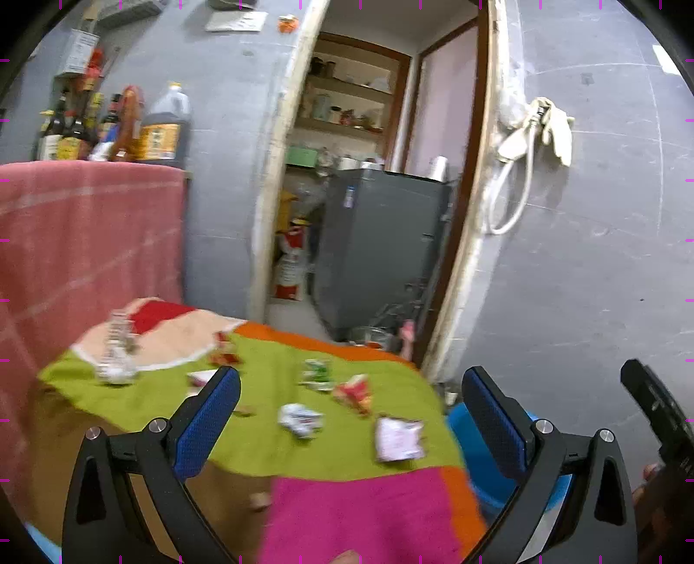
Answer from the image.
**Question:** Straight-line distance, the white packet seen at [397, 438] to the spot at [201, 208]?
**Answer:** 69.8 centimeters

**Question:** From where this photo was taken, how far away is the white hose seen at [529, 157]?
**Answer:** 63.6 centimeters

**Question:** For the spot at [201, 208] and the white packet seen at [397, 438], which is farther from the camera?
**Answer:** The spot at [201, 208]

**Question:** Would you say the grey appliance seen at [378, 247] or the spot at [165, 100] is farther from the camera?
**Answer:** The grey appliance seen at [378, 247]

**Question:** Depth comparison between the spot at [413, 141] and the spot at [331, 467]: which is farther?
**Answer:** The spot at [413, 141]

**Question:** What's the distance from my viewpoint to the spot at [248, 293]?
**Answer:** 75.0 centimeters

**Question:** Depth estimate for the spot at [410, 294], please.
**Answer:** 129.2 centimeters

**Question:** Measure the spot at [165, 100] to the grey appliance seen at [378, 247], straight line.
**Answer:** 102.6 centimeters

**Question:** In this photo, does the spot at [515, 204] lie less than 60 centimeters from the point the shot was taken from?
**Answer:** No

